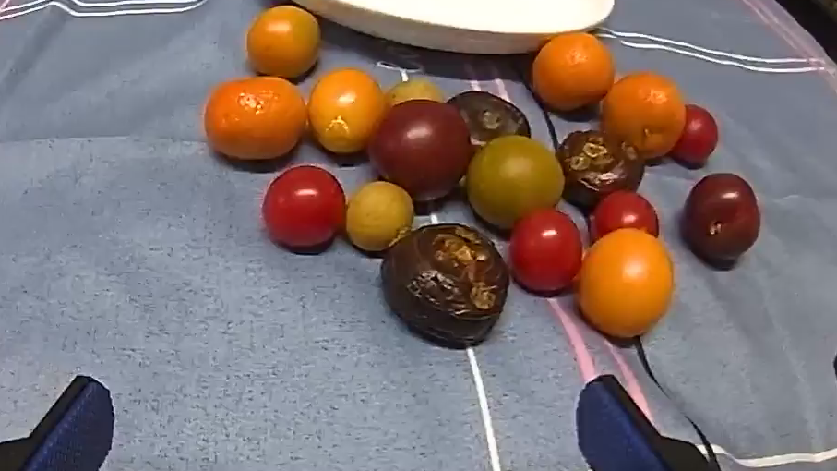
**Question:** Do you think the dark fruit near (x=421, y=148) is too wide for the gripper fingers if they open to 2 centimetres? Answer yes or no.
**Answer:** Yes.

**Question:** Express, in the camera's frame, the shift needed to bring the dark fruit near (x=421, y=148) to the location of the green-yellow fruit near (x=379, y=211): left/right, up/down, forward/back. In centimetres, please.
**Answer:** 1.7 to the left, then 2.4 down, then 0.9 back

